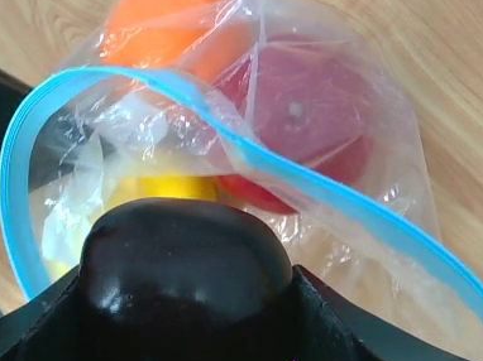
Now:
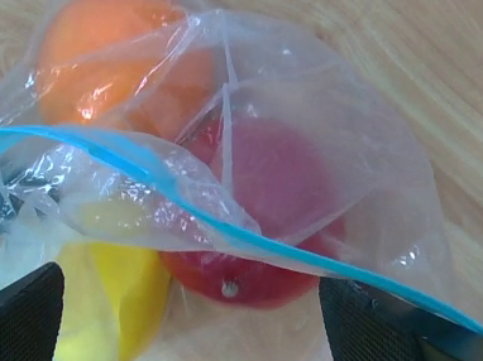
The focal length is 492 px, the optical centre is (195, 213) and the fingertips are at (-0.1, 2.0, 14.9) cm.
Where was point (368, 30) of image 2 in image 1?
[396, 36]
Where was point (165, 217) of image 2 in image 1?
[199, 144]
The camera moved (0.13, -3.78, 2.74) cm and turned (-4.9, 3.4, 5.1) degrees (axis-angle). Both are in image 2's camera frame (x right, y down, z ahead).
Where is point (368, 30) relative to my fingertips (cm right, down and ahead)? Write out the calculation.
In image 1: (396, 36)
Lens distortion: small
With the camera's turn undone = (396, 36) rotated by (4.9, -3.4, -5.1) degrees = (351, -25)
Disparity in y = -25 - 30 = -55 px
Pixels from centre = -25 - 213 = -238 px
Depth = (focal length × move down - pixels from centre × move ahead) / disparity = (492 × (-3.78) - (-238) × 2.74) / (-55) = (-1859.76 - (-652.12)) / (-55) = -1207.64 / (-55) = 22.0 cm
Right of the camera = (x - centre x) × depth / focal length = (368 - 195) × 22.0 / 492 = 7.7 cm
Down from the camera = (y - centre y) × depth / focal length = (30 - 213) × 22.0 / 492 = -8.2 cm
From the fingertips = (right, down, depth) - fingertips = (7.7, -8.2, 22.0) - (-0.1, 2.0, 14.9) = (7.8, -10.2, 7.1) cm
Between the fingers? no
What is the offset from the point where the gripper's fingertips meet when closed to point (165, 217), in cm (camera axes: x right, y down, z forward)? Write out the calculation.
In image 1: (199, 144)
Lens distortion: small
With the camera's turn undone = (199, 144) rotated by (4.9, -3.4, -5.1) degrees = (161, 102)
Disparity in y = 102 - 217 = -115 px
Pixels from centre = 102 - 213 = -111 px
Depth = (focal length × move down - pixels from centre × move ahead) / disparity = (492 × (-3.78) - (-111) × 2.74) / (-115) = (-1859.76 - (-304.14)) / (-115) = -1555.62 / (-115) = 13.5 cm
Right of the camera = (x - centre x) × depth / focal length = (165 - 195) × 13.5 / 492 = -0.8 cm
Down from the camera = (y - centre y) × depth / focal length = (217 - 213) × 13.5 / 492 = 0.1 cm
From the fingertips = (right, down, depth) - fingertips = (-0.8, 0.1, 13.5) - (-0.1, 2.0, 14.9) = (-0.7, -1.9, -1.4) cm
Between the fingers? no
